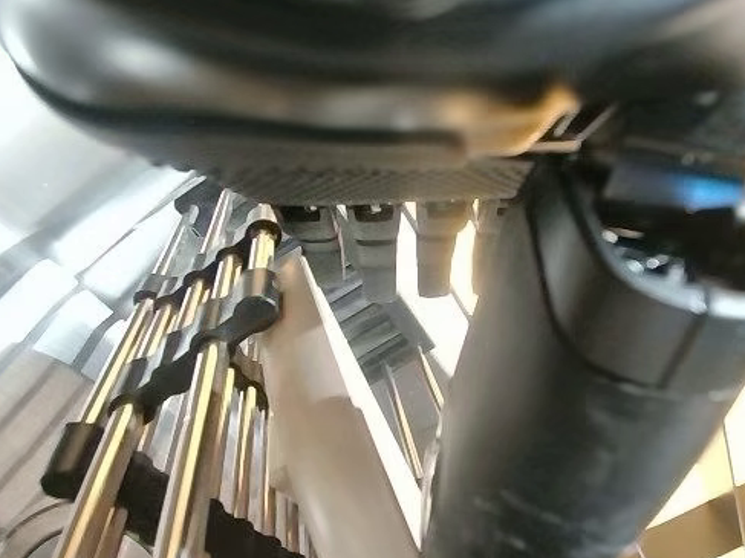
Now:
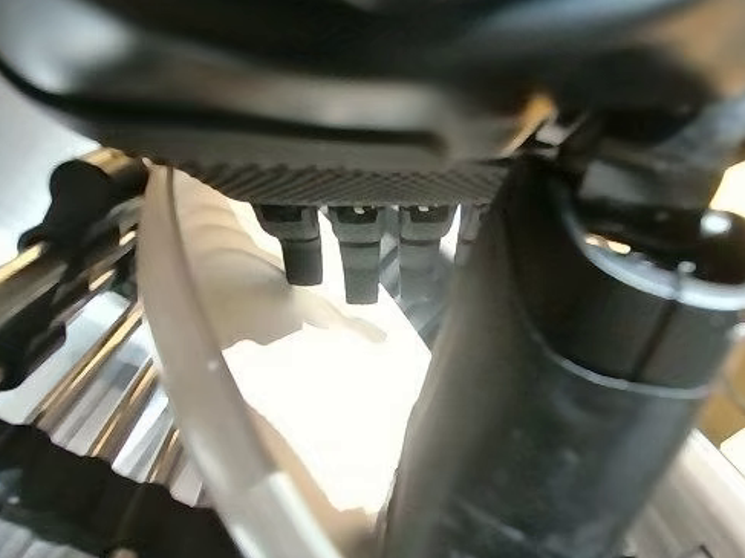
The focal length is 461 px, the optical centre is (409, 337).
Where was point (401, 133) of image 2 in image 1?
on the gripper
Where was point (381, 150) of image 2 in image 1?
on the gripper
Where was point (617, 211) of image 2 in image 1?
on the gripper
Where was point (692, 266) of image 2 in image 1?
on the gripper
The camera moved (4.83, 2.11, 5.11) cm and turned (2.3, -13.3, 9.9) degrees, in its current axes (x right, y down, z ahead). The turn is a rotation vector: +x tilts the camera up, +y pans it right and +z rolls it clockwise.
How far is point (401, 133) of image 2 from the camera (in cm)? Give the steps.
In image 1: it moves with the camera, so can't triangulate
Depth ≈ 5.5 cm
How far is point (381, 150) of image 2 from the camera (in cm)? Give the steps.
In image 1: it moves with the camera, so can't triangulate
Depth ≈ 5.9 cm
